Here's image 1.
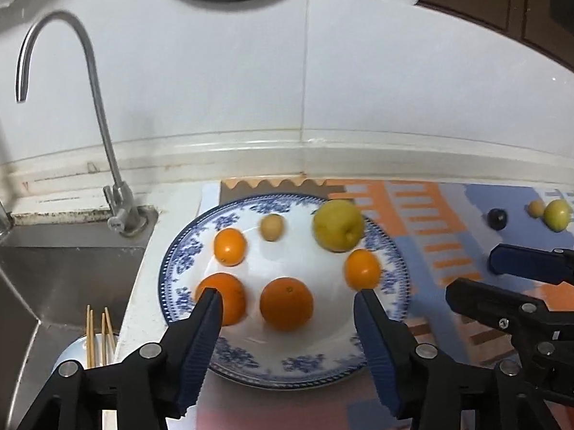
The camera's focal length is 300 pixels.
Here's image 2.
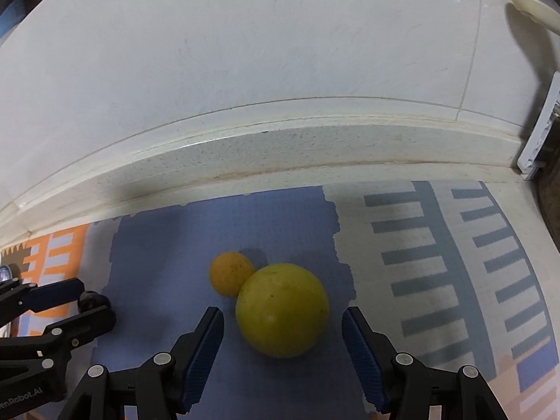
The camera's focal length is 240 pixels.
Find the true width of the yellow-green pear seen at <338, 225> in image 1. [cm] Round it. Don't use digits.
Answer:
five centimetres
